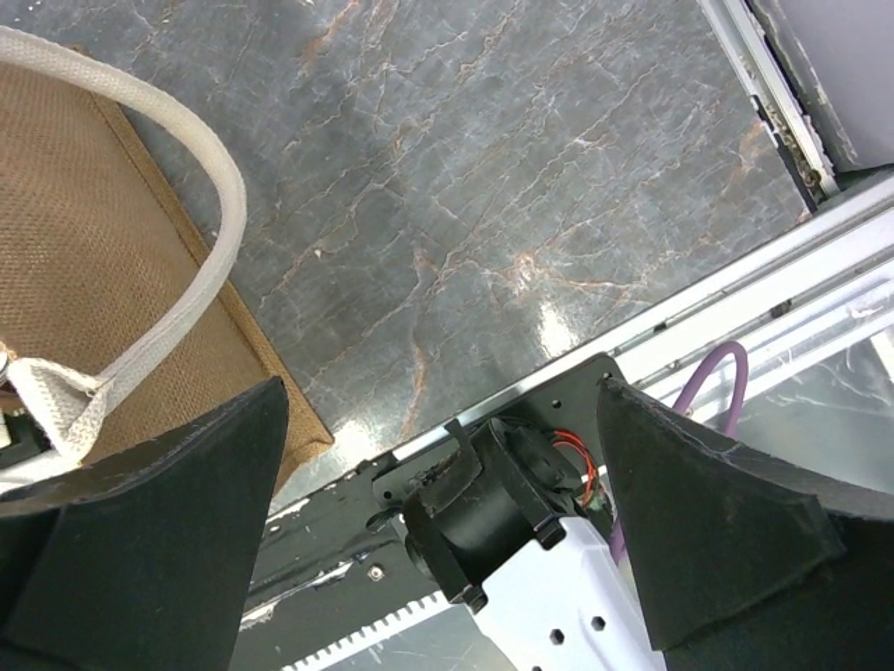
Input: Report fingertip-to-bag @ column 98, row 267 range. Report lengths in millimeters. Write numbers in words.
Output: One hundred ninety-one millimetres.
